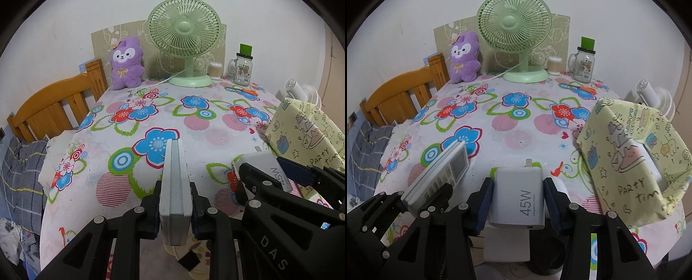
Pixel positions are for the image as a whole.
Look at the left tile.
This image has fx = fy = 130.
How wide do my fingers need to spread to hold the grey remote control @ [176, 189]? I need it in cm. 2 cm.
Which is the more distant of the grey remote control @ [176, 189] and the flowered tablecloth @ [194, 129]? The flowered tablecloth.
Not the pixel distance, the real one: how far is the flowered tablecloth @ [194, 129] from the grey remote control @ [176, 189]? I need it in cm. 18 cm.
